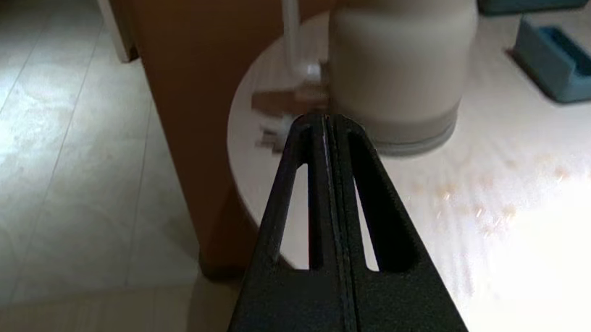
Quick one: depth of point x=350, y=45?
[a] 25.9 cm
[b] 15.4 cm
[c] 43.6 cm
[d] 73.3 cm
[c] 43.6 cm
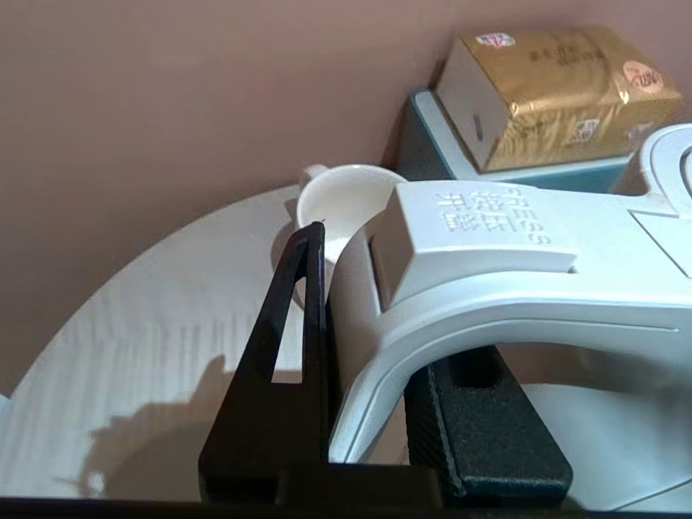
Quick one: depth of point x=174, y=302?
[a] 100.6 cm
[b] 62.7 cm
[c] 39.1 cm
[c] 39.1 cm
